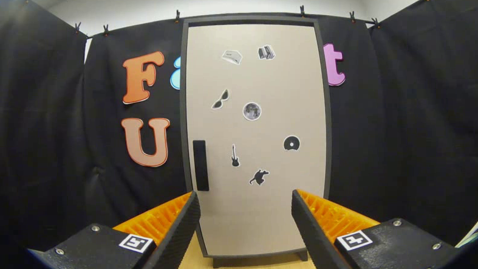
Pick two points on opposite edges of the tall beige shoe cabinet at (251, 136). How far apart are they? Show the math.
Real size ≈ 36.0 cm
Edges: (185, 142), (331, 131)
Apparent size = √((331 − 185)² + (142 − 131)²) = 146 px
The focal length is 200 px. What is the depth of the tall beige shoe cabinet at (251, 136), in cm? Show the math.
Distance from the camera = focal length × real size ÷ apparent size = 200 × 36.0 ÷ 146 = 49.3 cm
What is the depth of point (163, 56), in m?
0.998
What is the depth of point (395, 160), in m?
0.924
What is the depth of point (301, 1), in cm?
146.2
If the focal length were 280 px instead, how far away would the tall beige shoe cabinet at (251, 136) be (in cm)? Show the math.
Distance from the camera = focal length × real size ÷ apparent size = 280 × 36.0 ÷ 146 = 69.0 cm
